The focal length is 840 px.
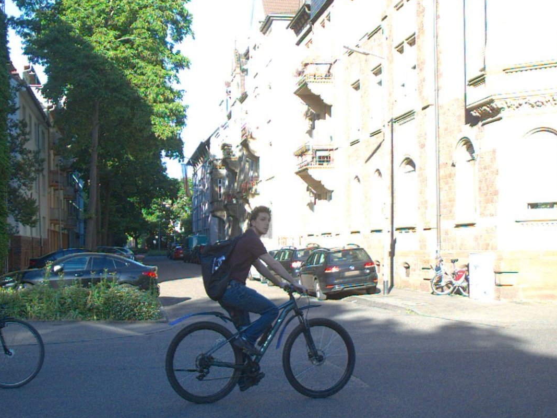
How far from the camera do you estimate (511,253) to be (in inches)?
807

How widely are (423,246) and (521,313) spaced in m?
8.03

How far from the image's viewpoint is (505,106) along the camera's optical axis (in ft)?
67.7

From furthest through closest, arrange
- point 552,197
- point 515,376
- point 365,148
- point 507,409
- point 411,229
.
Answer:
point 365,148, point 411,229, point 552,197, point 515,376, point 507,409

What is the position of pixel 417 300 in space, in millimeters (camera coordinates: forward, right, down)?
(21759, 3572, 2231)

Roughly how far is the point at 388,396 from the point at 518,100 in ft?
45.0

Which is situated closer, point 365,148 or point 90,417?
point 90,417

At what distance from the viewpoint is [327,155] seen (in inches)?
1438

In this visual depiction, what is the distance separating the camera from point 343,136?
3566cm

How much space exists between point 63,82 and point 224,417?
1290 inches

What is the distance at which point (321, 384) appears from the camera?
8.09 metres

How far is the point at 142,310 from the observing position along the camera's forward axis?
17939 mm

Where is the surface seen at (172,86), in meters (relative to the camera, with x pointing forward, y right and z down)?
(41.38, -5.22, -5.70)

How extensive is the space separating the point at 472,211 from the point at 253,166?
120ft

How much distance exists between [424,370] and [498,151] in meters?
12.5

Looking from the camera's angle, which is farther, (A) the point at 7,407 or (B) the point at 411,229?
(B) the point at 411,229

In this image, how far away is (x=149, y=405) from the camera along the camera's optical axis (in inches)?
304

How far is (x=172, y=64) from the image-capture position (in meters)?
39.3

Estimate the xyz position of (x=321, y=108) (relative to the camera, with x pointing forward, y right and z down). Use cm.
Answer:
(3886, 198, -436)

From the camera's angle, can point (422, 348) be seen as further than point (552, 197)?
No

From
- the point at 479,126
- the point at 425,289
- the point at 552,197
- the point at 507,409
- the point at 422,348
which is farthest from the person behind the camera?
the point at 425,289

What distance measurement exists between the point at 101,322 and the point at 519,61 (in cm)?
1142

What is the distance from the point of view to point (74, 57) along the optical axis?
37208mm
